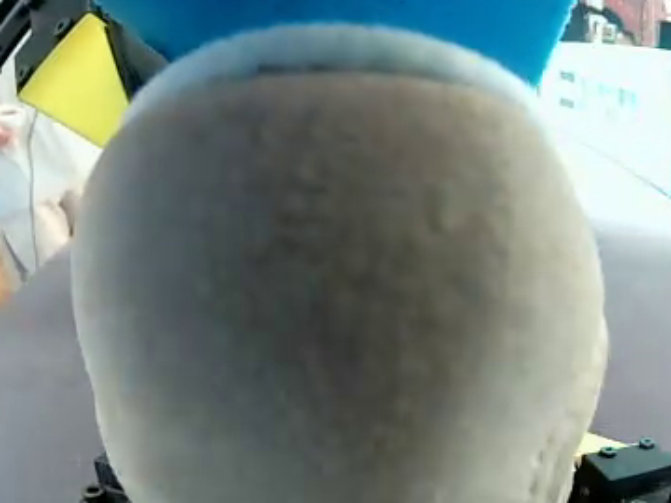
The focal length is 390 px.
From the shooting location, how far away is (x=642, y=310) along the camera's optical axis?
15.4cm

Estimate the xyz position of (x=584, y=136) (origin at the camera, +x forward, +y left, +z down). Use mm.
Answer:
(433, -325, -162)

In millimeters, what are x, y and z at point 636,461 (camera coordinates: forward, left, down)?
(58, -65, 45)

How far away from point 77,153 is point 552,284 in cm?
115.3

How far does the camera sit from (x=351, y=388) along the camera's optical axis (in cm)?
3.8

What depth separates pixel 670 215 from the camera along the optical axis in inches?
9.40

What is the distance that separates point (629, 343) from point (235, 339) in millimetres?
177

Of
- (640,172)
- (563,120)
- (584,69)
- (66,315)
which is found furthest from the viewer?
(563,120)

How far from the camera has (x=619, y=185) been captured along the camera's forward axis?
11.92 inches

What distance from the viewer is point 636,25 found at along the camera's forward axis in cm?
373.0

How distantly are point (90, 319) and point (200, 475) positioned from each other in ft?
0.080

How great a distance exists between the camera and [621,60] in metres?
0.308

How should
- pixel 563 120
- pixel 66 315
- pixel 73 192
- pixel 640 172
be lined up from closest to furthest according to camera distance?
pixel 66 315, pixel 640 172, pixel 563 120, pixel 73 192

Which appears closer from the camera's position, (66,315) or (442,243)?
(442,243)

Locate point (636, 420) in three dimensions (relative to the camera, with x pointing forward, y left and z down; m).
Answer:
(0.104, -0.111, 0.062)

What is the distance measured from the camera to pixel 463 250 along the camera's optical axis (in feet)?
0.125

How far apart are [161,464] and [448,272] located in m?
0.043

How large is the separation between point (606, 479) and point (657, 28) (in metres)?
6.771

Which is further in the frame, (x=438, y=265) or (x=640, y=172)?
(x=640, y=172)

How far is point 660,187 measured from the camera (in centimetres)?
28.1

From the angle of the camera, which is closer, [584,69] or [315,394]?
[315,394]

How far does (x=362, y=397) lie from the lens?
0.124 feet
